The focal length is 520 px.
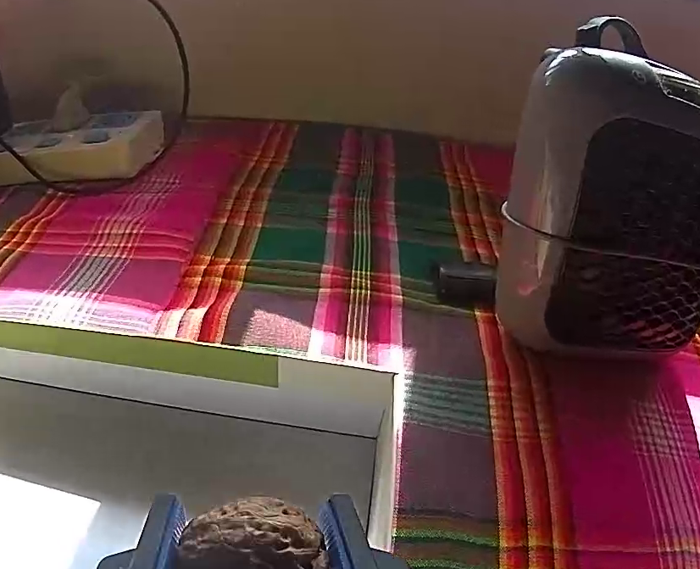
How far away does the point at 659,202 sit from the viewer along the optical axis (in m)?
0.17

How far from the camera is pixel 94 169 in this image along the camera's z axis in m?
0.33

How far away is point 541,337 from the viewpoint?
0.21 metres

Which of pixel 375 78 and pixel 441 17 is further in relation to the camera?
pixel 375 78

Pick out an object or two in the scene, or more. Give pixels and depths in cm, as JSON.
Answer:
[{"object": "walnut", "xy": [252, 557], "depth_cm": 8.6}, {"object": "box", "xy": [121, 357], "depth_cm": 16.6}]

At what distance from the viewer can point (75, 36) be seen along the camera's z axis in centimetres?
38.0

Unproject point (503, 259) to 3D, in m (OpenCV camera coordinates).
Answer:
(0.068, -0.012, 0.222)

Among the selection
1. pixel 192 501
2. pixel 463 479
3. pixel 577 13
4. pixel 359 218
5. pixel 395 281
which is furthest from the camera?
pixel 577 13

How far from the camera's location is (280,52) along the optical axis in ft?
1.31

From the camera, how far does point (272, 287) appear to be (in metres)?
0.25

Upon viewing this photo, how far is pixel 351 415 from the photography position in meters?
0.17

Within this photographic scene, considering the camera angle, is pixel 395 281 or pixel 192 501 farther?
pixel 395 281

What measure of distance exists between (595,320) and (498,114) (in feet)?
0.86

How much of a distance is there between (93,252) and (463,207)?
22.8 cm

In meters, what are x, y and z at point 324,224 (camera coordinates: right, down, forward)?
(-0.014, -0.035, 0.299)

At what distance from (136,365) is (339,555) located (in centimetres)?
11.2

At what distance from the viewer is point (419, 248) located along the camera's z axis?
11.34 inches

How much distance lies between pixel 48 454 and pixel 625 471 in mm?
224
